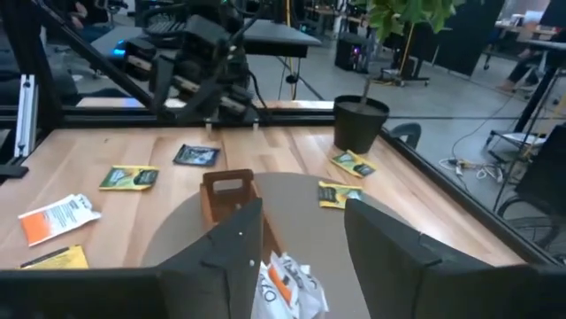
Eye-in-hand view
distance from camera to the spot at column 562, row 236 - 1.40 meters.
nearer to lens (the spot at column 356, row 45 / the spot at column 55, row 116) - The spot at column 55, row 116.
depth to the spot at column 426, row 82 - 4.67 meters.
